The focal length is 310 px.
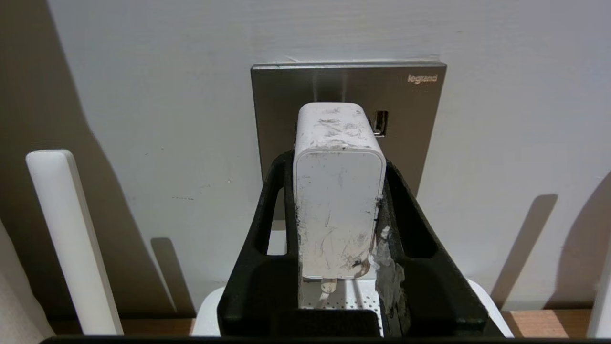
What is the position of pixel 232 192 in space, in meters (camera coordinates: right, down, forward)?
(-0.046, 0.010, 0.189)

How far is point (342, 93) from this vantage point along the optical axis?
0.472ft

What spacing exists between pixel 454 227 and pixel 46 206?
0.719 ft

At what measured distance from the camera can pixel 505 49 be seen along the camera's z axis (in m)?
0.142

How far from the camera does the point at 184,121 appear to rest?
6.36 inches

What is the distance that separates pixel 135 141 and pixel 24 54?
2.33 inches

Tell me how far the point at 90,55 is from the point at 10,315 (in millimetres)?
110

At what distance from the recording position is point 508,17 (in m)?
0.134

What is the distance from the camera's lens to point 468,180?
0.185 m

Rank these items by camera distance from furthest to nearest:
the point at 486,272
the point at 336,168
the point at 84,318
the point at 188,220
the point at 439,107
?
the point at 486,272 → the point at 188,220 → the point at 439,107 → the point at 84,318 → the point at 336,168

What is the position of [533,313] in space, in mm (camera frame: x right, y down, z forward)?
(192, 116, 260)

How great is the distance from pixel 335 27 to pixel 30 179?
0.198 meters

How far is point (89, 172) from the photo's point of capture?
0.591 feet

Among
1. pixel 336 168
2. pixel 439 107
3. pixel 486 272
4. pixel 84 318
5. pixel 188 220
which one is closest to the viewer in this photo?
pixel 336 168

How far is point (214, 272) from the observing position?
234mm

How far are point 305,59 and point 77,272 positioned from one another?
0.438 ft

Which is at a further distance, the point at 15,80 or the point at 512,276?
the point at 512,276

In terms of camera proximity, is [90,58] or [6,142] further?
[6,142]

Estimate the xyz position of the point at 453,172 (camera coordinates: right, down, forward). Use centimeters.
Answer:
(8.6, -0.2, 18.2)

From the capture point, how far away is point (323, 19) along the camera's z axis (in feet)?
0.440

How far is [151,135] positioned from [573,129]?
229 mm

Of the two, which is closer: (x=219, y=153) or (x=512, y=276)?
(x=219, y=153)

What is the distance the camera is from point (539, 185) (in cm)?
18.9
